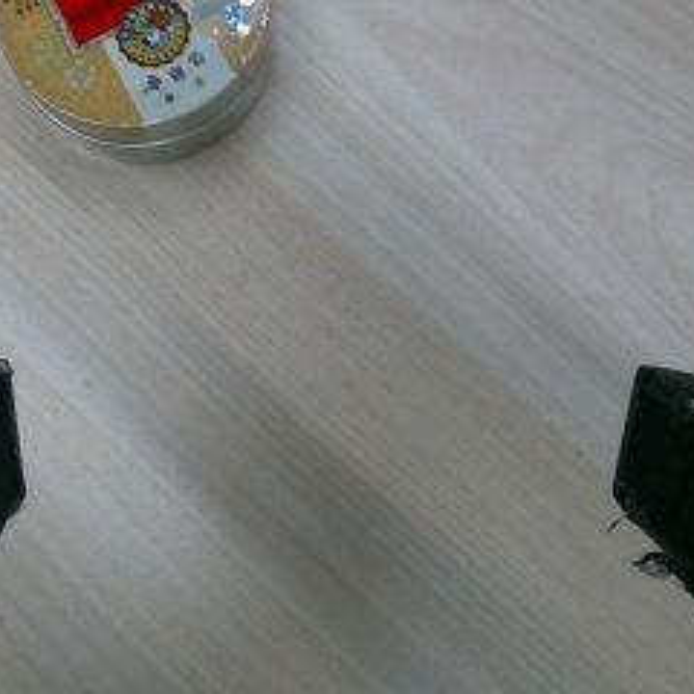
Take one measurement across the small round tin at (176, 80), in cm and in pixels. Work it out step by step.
Physical span ≈ 5.9 cm
Endpoints: (24, 80), (264, 80)
Span in pixels = 264 - 24 = 240 px
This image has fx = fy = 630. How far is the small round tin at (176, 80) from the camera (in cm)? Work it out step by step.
Depth = focal length · physical span / span in pixels = 630 · 5.9 / 240 = 15.5 cm
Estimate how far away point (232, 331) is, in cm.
16.8
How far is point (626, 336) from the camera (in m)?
0.16
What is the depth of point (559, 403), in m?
0.16
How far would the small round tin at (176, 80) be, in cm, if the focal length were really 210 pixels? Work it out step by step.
Depth = focal length · physical span / span in pixels = 210 · 5.9 / 240 = 5.2 cm
